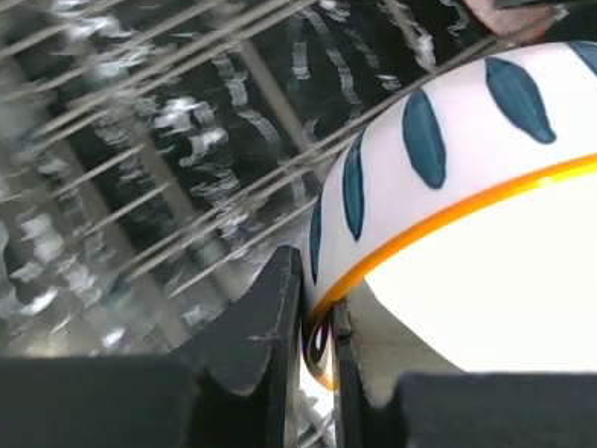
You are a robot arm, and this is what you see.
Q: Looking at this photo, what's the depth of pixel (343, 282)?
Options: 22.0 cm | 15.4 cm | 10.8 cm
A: 10.8 cm
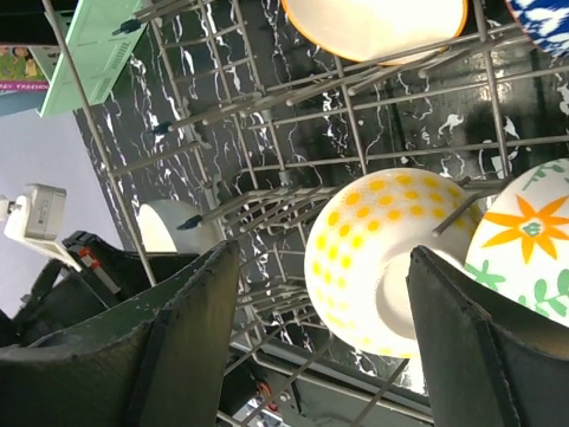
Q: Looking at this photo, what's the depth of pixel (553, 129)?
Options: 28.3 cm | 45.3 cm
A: 28.3 cm
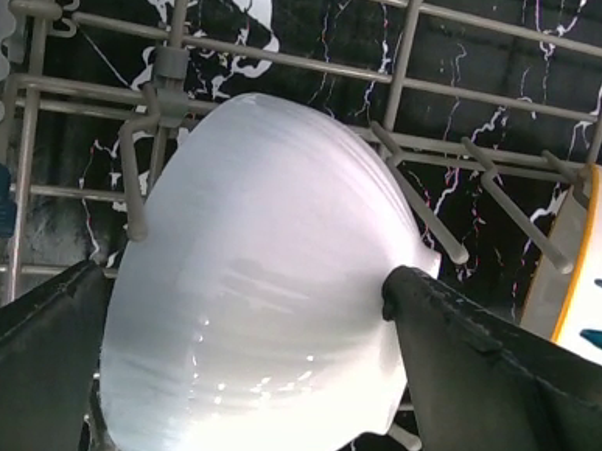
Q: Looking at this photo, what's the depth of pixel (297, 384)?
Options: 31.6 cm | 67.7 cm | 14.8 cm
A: 14.8 cm
